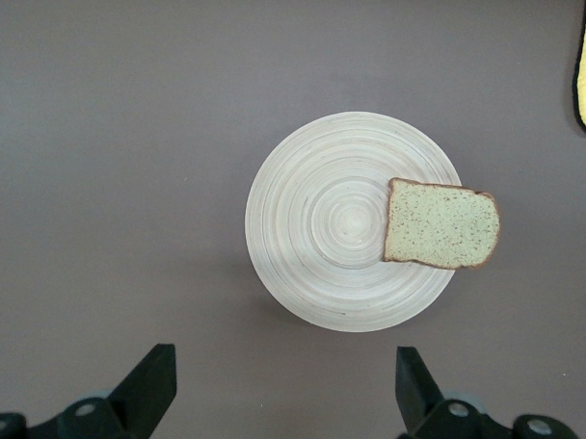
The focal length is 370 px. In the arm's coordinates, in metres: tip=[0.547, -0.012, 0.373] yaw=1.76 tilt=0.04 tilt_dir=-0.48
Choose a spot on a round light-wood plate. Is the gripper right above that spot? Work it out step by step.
Round light-wood plate: at (329, 227)
Spot straight below the gripper: (310, 226)
Offset right in the picture ≈ 0.027 m
Offset up in the picture ≈ -0.003 m
Picture right, in the arm's axes = (cos(yaw), sin(yaw)) = (cos(1.76), sin(1.76)) = (-0.188, 0.982)
Picture up, in the arm's axes = (-sin(yaw), cos(yaw)) = (-0.982, -0.188)
Move = offset right · picture right + offset up · picture up = 0.027 · (-0.188, 0.982) + (-0.003) · (-0.982, -0.188) = (-0.002, 0.027) m
Goal = tip + move = (0.547, -0.012) + (-0.002, 0.027) = (0.545, 0.015) m
Distance to move = √((-0.002)² + 0.027²) = 0.027 m
Lined up (within 0.02 m)? 0.027 ≥ 0.02, so no
